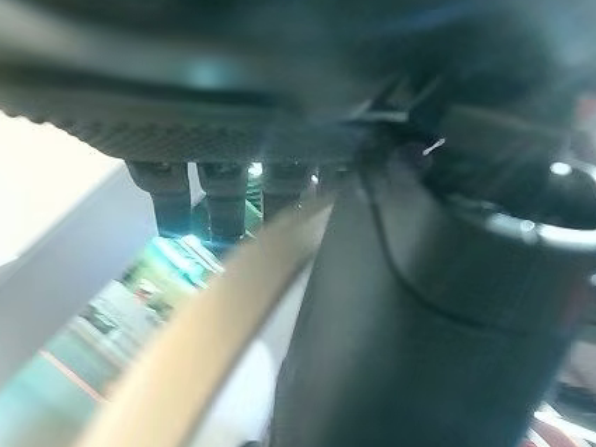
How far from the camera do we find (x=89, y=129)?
0.065m

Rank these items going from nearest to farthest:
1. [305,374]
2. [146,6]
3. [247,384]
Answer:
[146,6]
[305,374]
[247,384]

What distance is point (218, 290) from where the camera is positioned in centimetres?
9.5

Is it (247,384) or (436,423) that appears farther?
(247,384)

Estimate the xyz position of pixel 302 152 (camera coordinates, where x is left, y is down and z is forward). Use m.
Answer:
(0.000, -0.011, 0.068)

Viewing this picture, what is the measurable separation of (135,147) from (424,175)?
0.150 ft

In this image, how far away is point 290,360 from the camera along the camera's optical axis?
0.249ft

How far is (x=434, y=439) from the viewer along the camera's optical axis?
6.3cm

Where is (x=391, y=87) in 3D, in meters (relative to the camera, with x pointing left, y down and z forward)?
(-0.012, -0.017, 0.057)

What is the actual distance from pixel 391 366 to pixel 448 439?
0.050 ft

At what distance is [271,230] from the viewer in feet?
0.310

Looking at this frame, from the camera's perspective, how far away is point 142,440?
78 millimetres

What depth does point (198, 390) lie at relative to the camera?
0.084 m

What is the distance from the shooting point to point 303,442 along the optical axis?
7.2cm

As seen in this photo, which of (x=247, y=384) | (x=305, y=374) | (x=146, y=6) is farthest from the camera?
(x=247, y=384)

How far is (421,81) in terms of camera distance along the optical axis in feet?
0.186

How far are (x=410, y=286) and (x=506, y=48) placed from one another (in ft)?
0.097

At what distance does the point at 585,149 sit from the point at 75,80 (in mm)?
67

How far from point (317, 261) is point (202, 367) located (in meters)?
0.041

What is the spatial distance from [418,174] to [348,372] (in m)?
0.030

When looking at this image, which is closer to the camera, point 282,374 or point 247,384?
point 282,374

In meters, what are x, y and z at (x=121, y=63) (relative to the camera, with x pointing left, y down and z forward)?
(0.022, -0.019, 0.053)

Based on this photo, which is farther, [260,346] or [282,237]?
[260,346]
